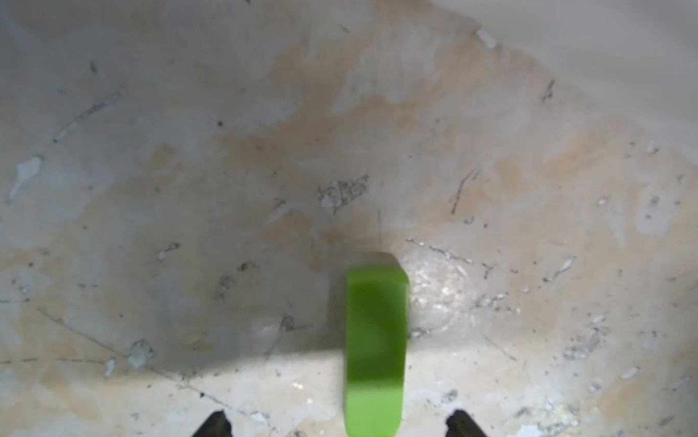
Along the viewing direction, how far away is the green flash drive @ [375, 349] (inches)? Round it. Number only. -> 4
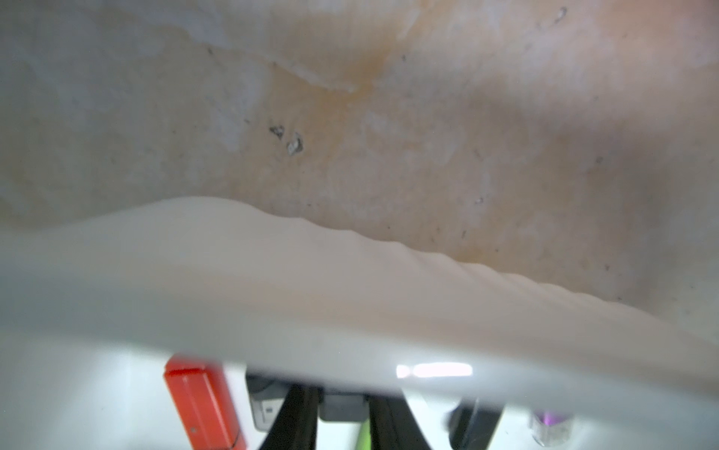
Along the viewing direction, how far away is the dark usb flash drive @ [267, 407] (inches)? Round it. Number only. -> 4
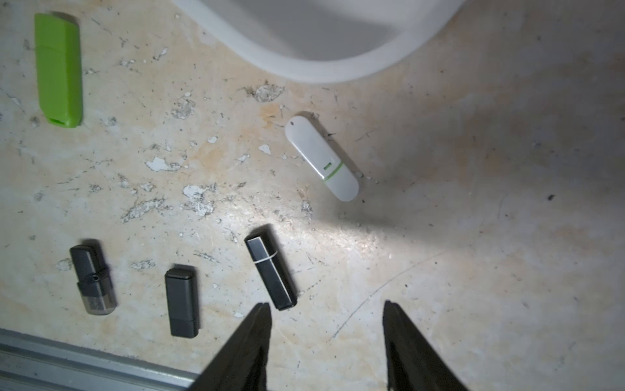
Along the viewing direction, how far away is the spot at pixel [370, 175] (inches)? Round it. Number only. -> 5
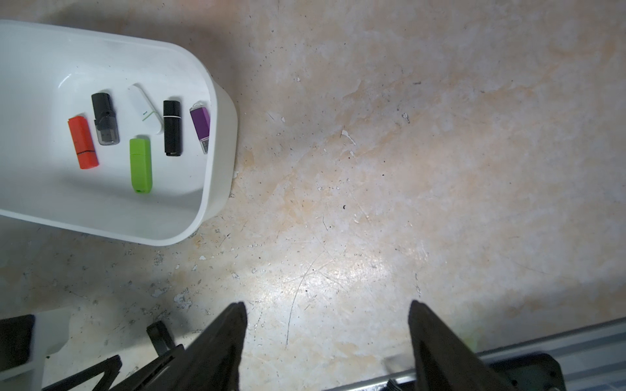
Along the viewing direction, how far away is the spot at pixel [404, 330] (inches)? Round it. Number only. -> 10
